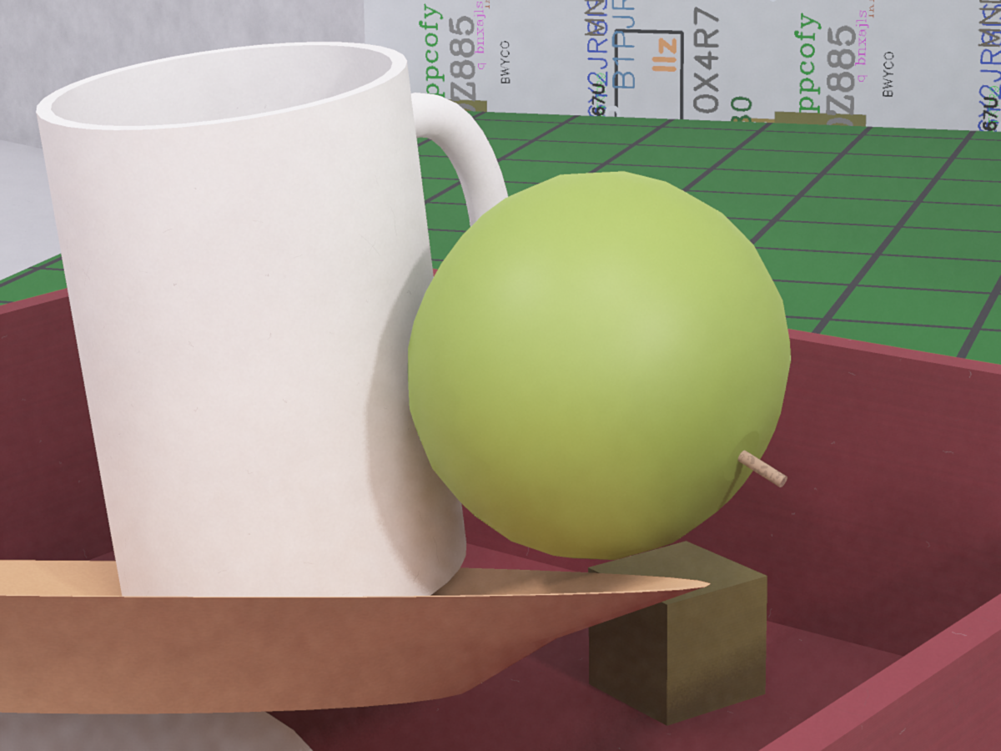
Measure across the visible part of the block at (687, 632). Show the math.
Real size ≈ 4.0 cm
Opposite edges: (588, 633), (765, 632)
Size in pixels = √((765 - 588)² + (633 - 632)²) = 177 px
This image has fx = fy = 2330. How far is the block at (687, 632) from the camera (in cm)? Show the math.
Depth = focal length · real size / size in pixels = 2330 · 4.0 / 177 = 52.7 cm
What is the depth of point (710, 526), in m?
0.570
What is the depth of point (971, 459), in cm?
52.0
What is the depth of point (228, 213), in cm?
45.4
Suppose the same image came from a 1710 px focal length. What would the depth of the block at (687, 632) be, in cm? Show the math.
Depth = focal length · real size / size in pixels = 1710 · 4.0 / 177 = 38.6 cm
